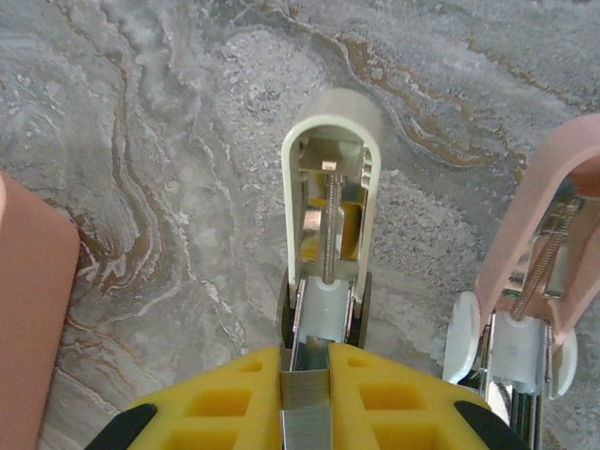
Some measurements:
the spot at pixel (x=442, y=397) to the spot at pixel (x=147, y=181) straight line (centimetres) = 14
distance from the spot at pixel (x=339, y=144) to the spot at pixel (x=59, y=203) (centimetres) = 14
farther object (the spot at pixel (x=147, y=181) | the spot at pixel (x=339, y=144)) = spot at pixel (x=147, y=181)
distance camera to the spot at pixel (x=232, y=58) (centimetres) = 17
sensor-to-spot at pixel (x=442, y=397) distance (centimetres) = 7
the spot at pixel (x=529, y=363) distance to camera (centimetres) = 10
